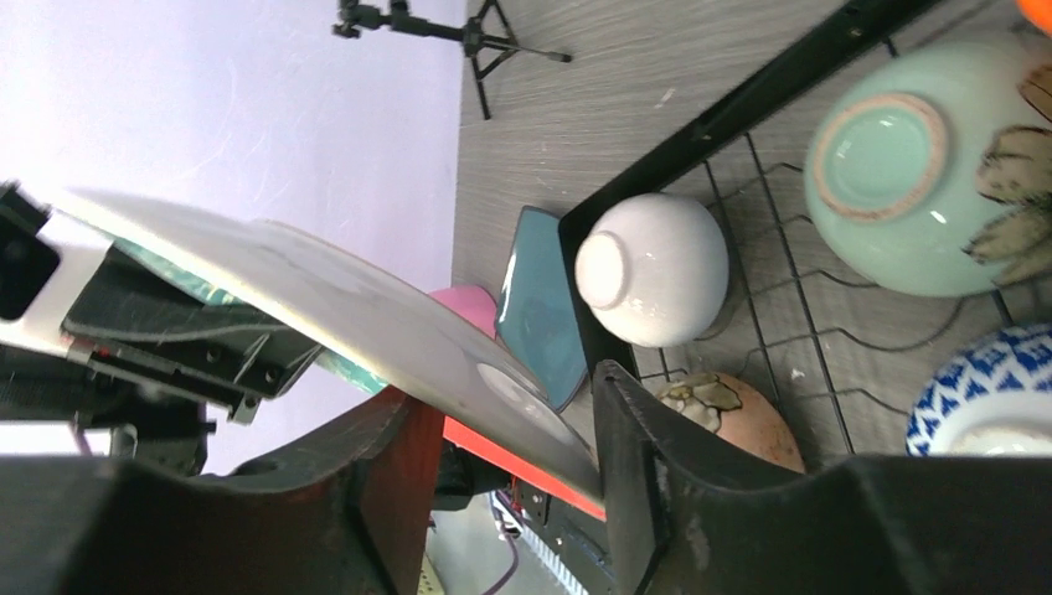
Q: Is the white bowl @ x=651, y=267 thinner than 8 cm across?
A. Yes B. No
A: B
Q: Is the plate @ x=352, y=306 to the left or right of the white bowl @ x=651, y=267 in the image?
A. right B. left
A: B
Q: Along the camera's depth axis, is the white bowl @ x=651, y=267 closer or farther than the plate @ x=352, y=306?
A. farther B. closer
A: A
